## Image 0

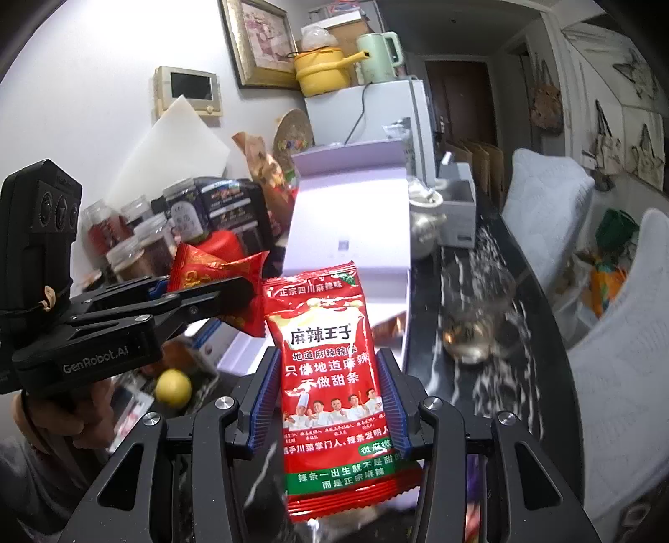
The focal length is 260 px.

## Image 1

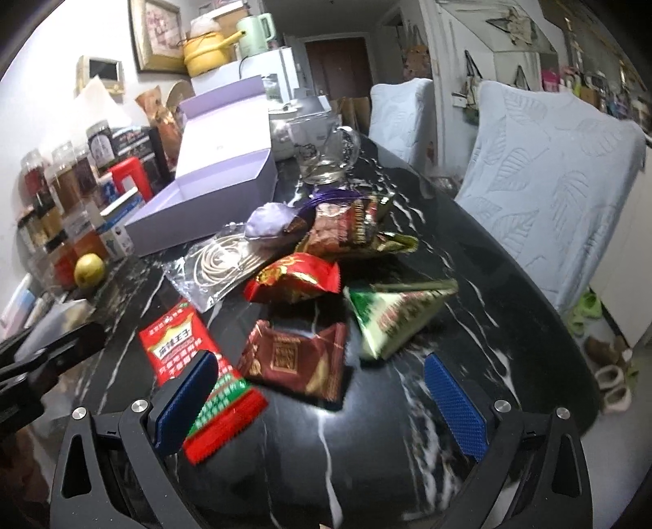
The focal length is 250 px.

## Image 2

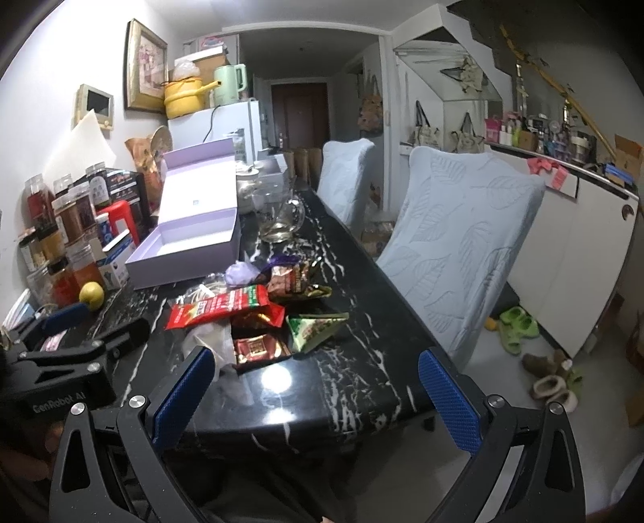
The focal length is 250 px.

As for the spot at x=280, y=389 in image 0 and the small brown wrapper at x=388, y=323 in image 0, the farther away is the small brown wrapper at x=388, y=323 in image 0.
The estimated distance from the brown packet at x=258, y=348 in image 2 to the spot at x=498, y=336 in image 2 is 1458 millimeters.
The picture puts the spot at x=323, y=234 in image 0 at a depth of 450 millimeters.
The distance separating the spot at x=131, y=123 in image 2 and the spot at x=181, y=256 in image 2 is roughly 936 millimeters.
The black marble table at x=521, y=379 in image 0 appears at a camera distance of 239 millimeters.
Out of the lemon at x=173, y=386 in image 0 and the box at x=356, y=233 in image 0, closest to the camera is the lemon.
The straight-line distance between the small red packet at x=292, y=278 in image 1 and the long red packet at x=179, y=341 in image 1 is 97 millimeters.
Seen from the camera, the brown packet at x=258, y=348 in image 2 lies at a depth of 253 millimeters.
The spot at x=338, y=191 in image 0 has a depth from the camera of 468 millimeters.
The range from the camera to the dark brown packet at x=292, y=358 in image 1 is 133 millimeters.
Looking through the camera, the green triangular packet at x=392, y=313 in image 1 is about 134 millimeters away.
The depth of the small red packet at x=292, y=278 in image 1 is 161 millimeters.
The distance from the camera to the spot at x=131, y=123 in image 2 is 718 millimeters.
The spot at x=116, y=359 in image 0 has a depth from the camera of 68 millimeters.
